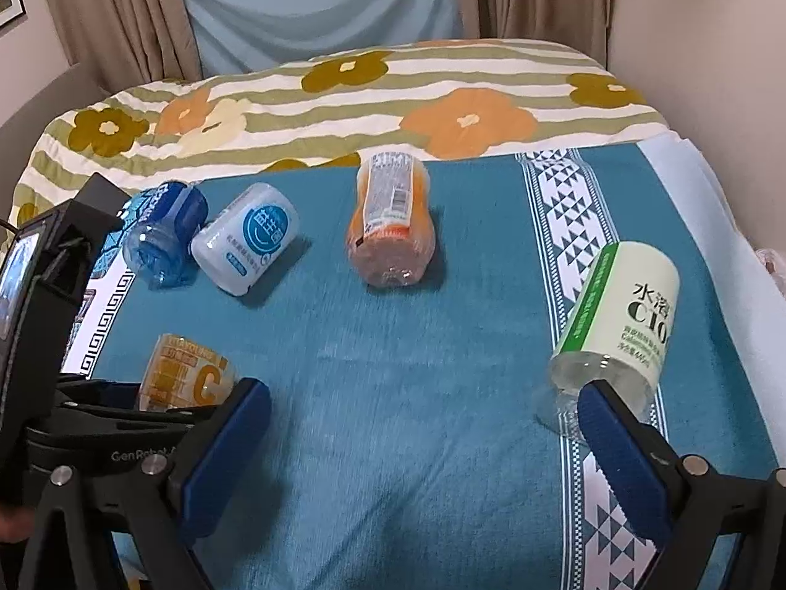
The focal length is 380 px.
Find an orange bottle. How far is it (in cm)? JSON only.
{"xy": [390, 233], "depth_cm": 22.7}
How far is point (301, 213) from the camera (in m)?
0.332
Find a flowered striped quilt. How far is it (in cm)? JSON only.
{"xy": [458, 99], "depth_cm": 79.1}
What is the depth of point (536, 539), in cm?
15.6
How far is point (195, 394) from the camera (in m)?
0.178
